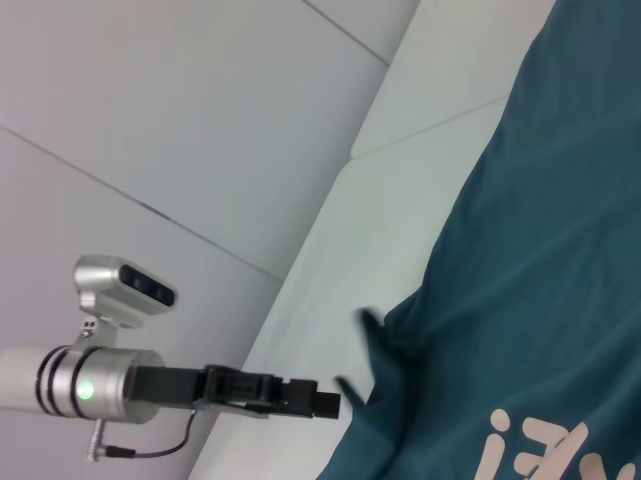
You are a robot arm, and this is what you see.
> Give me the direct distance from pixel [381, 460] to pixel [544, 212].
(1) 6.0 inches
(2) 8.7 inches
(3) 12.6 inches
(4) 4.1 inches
(2)
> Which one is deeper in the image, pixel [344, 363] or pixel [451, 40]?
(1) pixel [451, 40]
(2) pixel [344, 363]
(1)
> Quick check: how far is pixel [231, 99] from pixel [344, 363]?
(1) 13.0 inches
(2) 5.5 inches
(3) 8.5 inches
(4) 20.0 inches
(4)
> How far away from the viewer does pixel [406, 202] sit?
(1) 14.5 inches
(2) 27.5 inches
(2)
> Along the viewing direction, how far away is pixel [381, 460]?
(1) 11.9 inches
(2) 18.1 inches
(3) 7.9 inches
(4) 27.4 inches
(2)
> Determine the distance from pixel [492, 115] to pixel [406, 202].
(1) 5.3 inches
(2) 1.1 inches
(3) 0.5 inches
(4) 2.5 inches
(1)
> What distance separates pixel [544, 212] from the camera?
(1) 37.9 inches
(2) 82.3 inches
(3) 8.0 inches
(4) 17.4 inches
(4)
